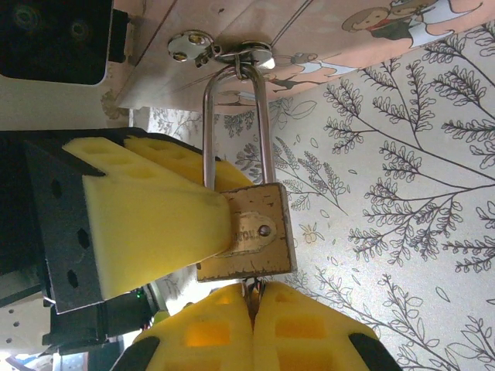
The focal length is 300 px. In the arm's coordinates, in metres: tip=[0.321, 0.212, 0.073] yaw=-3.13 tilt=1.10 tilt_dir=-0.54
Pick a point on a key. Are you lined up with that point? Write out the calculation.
Key: pixel (253, 287)
Where the gripper would land, going straight down: (381, 272)
Offset right in the image ≈ 0.004 m
Offset up in the image ≈ 0.006 m, ignoring height (the point only appears below the landing spot because of the viewpoint)
Image right, in the arm's axes = (cos(yaw), sin(yaw)) = (cos(-3.13), sin(-3.13)) = (-1.000, -0.012)
Image up, in the arm's axes = (-sin(yaw), cos(yaw)) = (0.012, -1.000)
Move = offset right × image right + offset up × image up = 0.004 × (-1.000, -0.012) + 0.006 × (0.012, -1.000) = (-0.004, -0.006) m
Target = tip + move = (0.321, 0.212) + (-0.004, -0.006) = (0.317, 0.206) m
Length of the move = √((-0.004)² + (-0.006)²) = 0.007 m
Lined up (within 0.02 m)? 0.007 < 0.02, so yes
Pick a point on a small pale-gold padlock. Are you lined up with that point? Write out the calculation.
Small pale-gold padlock: pixel (248, 227)
Where the gripper would land, going straight down: (381, 272)
Offset right in the image ≈ 0.009 m, ignoring height (the point only appears left of the landing spot because of the viewpoint)
Offset up in the image ≈ 0.024 m
Image right, in the arm's axes = (cos(yaw), sin(yaw)) = (cos(-3.13), sin(-3.13)) = (-1.000, -0.012)
Image up, in the arm's axes = (-sin(yaw), cos(yaw)) = (0.012, -1.000)
Move = offset right × image right + offset up × image up = 0.009 × (-1.000, -0.012) + 0.024 × (0.012, -1.000) = (-0.009, -0.024) m
Target = tip + move = (0.321, 0.212) + (-0.009, -0.024) = (0.312, 0.188) m
Length of the move = √((-0.009)² + (-0.024)²) = 0.026 m
Lined up (within 0.02 m)? 0.026 ≥ 0.02, so no
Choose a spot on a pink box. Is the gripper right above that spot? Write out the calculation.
Pink box: pixel (325, 39)
Where the gripper would land, going straight down: (381, 272)
Offset right in the image ≈ 0.012 m, ignoring height (the point only appears left of the landing spot because of the viewpoint)
Offset up in the image ≈ 0.085 m
Image right, in the arm's axes = (cos(yaw), sin(yaw)) = (cos(-3.13), sin(-3.13)) = (-1.000, -0.012)
Image up, in the arm's axes = (-sin(yaw), cos(yaw)) = (0.012, -1.000)
Move = offset right × image right + offset up × image up = 0.012 × (-1.000, -0.012) + 0.085 × (0.012, -1.000) = (-0.011, -0.085) m
Target = tip + move = (0.321, 0.212) + (-0.011, -0.085) = (0.310, 0.127) m
Length of the move = √((-0.011)² + (-0.085)²) = 0.086 m
Lined up (within 0.02 m)? 0.086 ≥ 0.02, so no
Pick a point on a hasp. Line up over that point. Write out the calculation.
Hasp: pixel (188, 47)
Where the gripper would land, going straight down: (381, 272)
Offset right in the image ≈ -0.012 m
Offset up in the image ≈ 0.082 m
Image right, in the arm's axes = (cos(yaw), sin(yaw)) = (cos(-3.13), sin(-3.13)) = (-1.000, -0.012)
Image up, in the arm's axes = (-sin(yaw), cos(yaw)) = (0.012, -1.000)
Move = offset right × image right + offset up × image up = -0.012 × (-1.000, -0.012) + 0.082 × (0.012, -1.000) = (0.013, -0.082) m
Target = tip + move = (0.321, 0.212) + (0.013, -0.082) = (0.334, 0.130) m
Length of the move = √(0.013² + (-0.082)²) = 0.083 m
Lined up already (within 0.02 m)? 0.083 ≥ 0.02, so no
